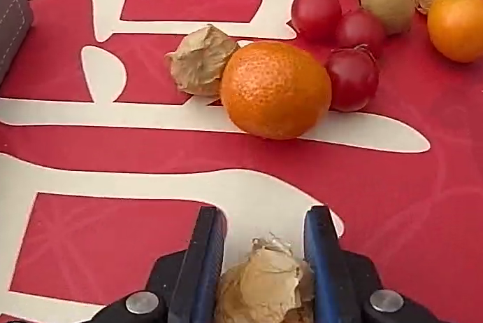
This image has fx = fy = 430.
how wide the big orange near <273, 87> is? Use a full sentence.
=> To fit around the big orange near <273, 87>, the fingers should spread 3.5 centimetres.
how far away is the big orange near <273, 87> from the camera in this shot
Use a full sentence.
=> From the lens, the big orange near <273, 87> is about 12.9 centimetres away.
